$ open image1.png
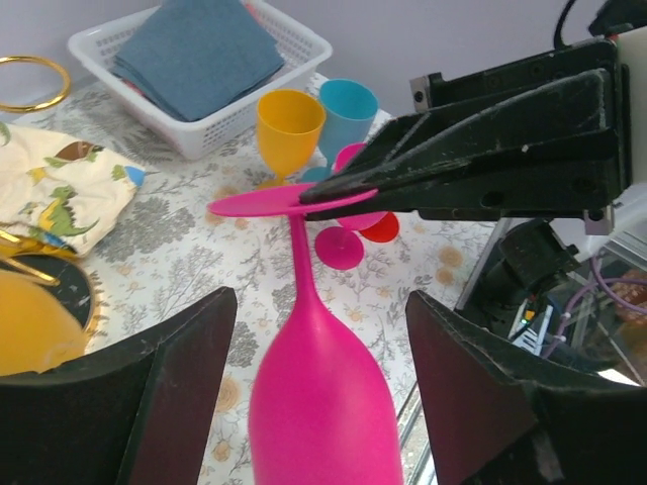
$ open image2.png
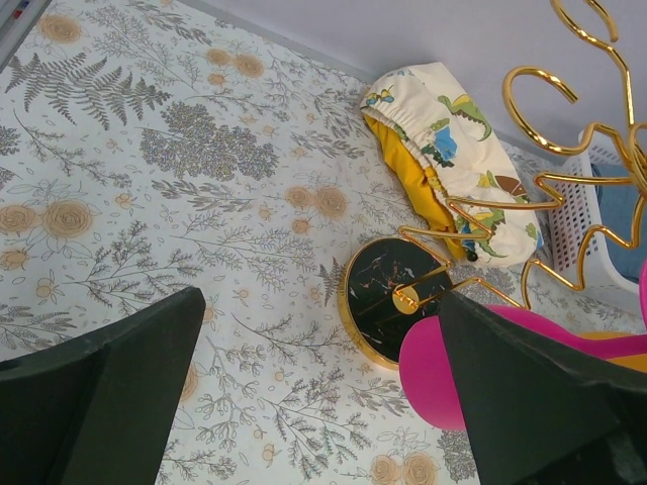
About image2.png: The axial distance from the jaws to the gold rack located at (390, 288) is 6.7 inches.
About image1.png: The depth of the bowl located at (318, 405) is 6.7 inches.
